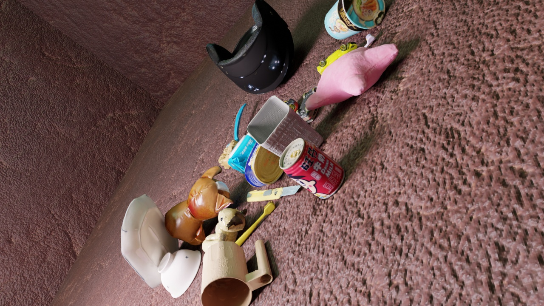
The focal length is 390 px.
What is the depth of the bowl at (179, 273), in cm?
91.8
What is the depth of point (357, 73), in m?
0.721
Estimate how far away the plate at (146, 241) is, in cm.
94.0
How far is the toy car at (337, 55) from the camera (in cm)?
89.0
